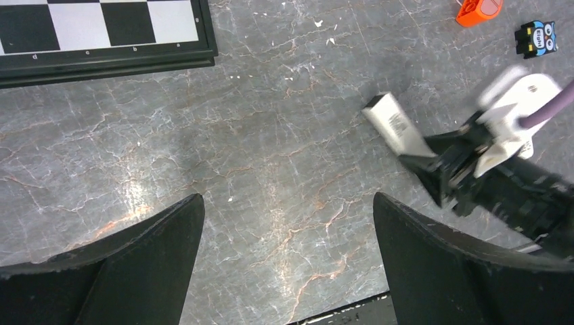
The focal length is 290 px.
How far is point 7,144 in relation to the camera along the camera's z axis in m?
0.250

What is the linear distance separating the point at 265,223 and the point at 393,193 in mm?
179

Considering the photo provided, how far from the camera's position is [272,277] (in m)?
0.337

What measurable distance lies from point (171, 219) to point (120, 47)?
0.206m

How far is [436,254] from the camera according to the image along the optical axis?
8.4 centimetres

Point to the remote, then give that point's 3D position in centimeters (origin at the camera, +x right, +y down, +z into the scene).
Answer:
(396,125), at (12.2, -4.4, 34.1)

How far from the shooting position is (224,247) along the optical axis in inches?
12.48

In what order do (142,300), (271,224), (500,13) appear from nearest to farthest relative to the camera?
(142,300), (271,224), (500,13)

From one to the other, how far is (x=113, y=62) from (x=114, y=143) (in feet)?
0.250

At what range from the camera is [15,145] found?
0.252 m

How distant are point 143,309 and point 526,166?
0.290 metres

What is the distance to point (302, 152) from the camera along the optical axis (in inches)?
13.54

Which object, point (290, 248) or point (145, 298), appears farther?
point (290, 248)

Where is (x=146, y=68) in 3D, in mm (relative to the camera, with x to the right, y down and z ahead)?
(-139, -90, 278)

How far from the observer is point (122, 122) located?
0.916 ft

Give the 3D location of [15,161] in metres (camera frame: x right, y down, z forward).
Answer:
(-0.240, -0.002, 0.252)

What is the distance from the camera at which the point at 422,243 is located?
9.3 centimetres

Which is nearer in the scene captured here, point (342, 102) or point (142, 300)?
point (142, 300)
